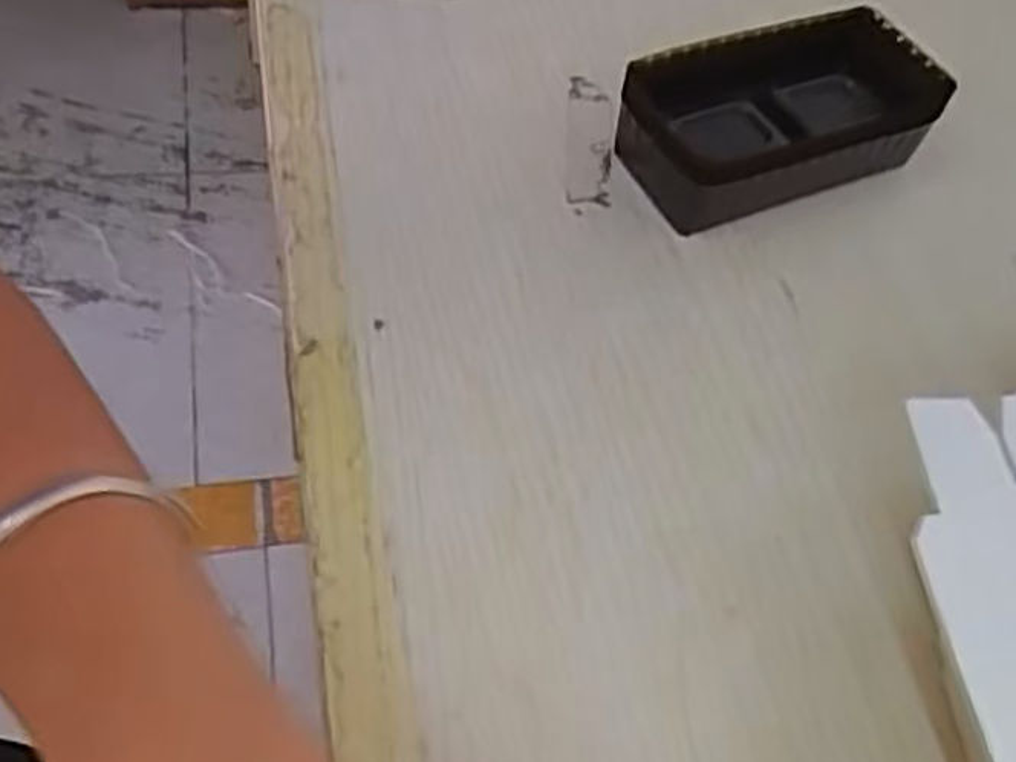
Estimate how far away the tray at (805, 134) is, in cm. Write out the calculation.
Endpoints: (619, 160), (934, 60)
Actual size: about 12.1 cm
Size in pixels = sqrt((934 - 619)^2 + (160 - 60)^2) = 330 px
Focal length: about 1070 px
Depth = focal length * actual size / size in pixels = 1070 * 12.1 / 330 = 39.2 cm
